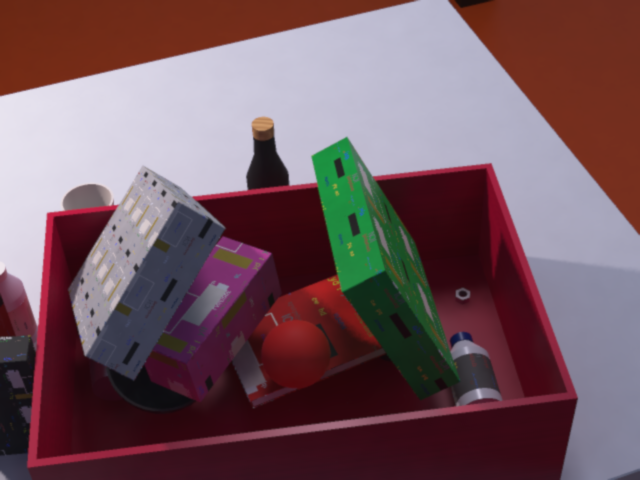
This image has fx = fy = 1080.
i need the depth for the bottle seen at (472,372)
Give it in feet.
~4.5 feet
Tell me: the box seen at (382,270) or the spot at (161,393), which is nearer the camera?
The box seen at (382,270)
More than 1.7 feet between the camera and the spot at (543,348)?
Yes
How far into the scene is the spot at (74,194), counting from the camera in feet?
~5.2 feet
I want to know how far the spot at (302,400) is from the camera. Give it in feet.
~4.6 feet
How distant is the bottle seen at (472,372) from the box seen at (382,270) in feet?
~0.9 feet
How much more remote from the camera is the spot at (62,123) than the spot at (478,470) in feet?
~1.9 feet
